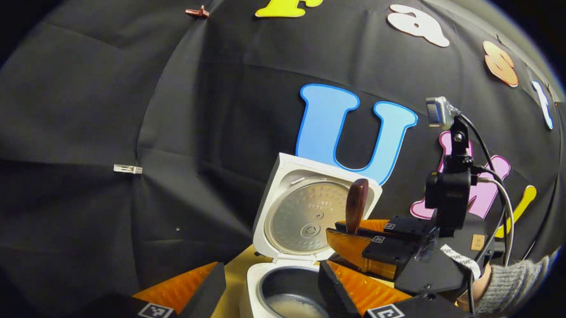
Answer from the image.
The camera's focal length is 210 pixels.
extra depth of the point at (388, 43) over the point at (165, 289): 15.2 in
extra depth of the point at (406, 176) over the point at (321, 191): 5.2 in
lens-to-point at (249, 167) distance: 24.3 in
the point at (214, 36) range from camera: 22.8 in
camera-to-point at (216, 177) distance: 25.8 in
